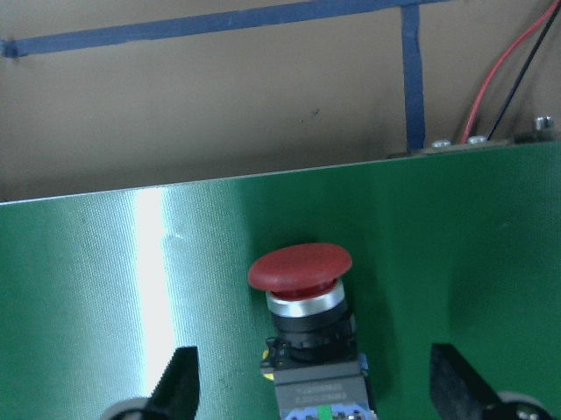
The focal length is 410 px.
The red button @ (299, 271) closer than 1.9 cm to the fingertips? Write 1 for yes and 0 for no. 0
